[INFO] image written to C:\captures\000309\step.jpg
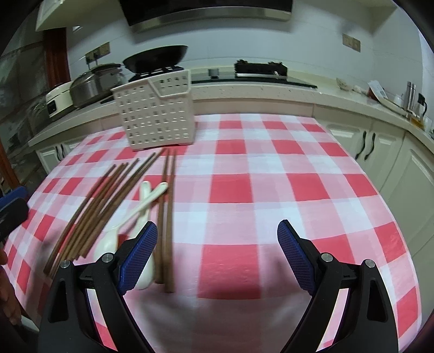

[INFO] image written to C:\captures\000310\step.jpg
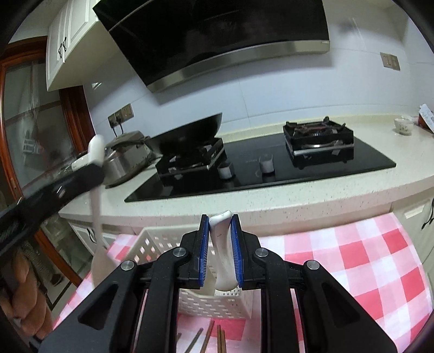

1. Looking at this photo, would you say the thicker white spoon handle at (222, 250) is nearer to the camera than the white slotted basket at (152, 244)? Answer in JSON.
{"result": true}
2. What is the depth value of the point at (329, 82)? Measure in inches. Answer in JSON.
{"result_in": 22.8}
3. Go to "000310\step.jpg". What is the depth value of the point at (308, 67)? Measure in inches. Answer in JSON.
{"result_in": 22.8}
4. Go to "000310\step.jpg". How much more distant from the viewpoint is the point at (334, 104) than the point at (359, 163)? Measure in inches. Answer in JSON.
{"result_in": 13.1}
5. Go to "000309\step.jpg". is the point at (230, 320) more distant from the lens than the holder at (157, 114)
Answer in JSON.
{"result": false}
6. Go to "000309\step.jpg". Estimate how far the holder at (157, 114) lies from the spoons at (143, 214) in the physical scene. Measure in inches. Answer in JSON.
{"result_in": 7.5}
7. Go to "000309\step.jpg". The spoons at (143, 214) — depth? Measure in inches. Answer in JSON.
{"result_in": 7.7}
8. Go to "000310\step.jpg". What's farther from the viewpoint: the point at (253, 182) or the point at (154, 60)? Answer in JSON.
{"result": "point at (154, 60)"}
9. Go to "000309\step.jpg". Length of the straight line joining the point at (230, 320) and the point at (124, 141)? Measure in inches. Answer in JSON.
{"result_in": 17.5}
